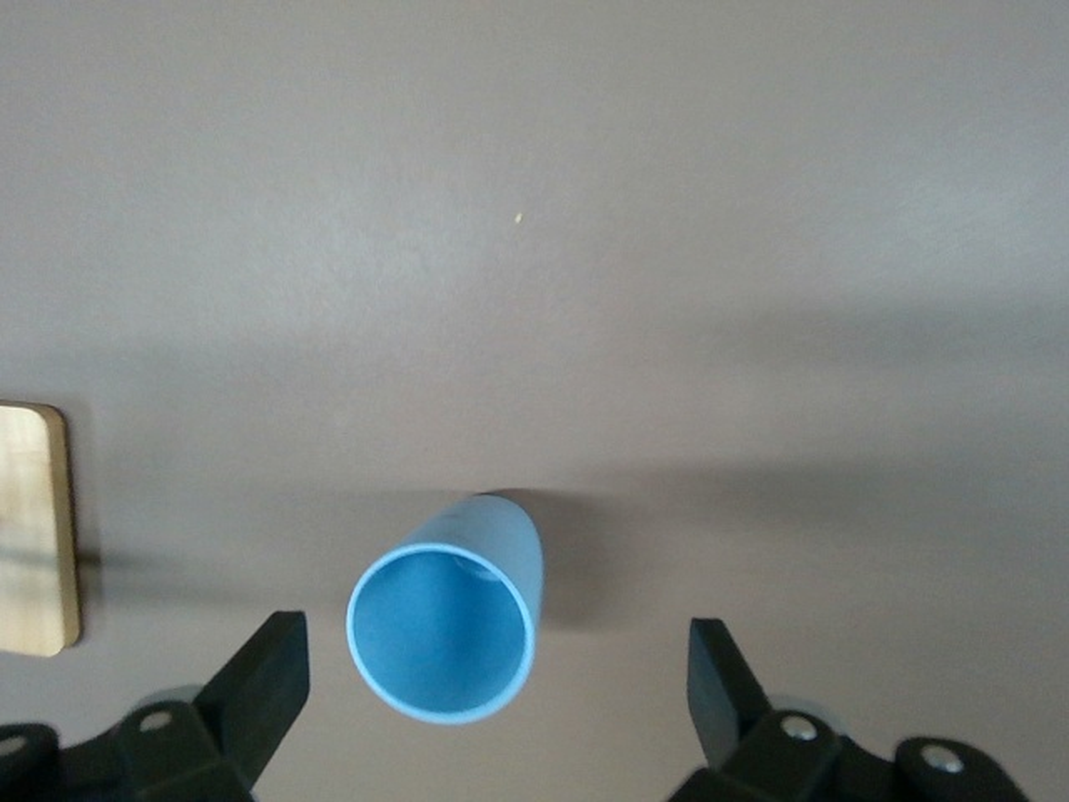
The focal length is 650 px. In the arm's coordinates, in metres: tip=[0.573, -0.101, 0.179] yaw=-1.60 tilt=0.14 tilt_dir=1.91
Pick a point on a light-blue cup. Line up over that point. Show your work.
Light-blue cup: pixel (445, 627)
Where the gripper would land: (566, 474)
Gap right in the image ≈ -0.059 m
Gap up in the image ≈ -0.069 m
Image right, in the arm's axes = (cos(yaw), sin(yaw)) = (cos(-1.60), sin(-1.60)) = (-0.029, -1.000)
Image up, in the arm's axes = (-sin(yaw), cos(yaw)) = (1.000, -0.029)
Move = gap right * image right + gap up * image up = -0.059 * (-0.029, -1.000) + (-0.069) * (1.000, -0.029) = (-0.067, 0.061) m
New position = tip + move = (0.573, -0.101) + (-0.067, 0.061) = (0.506, -0.040) m
Length of the move = sqrt((-0.067)^2 + 0.061^2) = 0.091 m
Lined up already (within 0.02 m)? 0.091 >= 0.02, so no
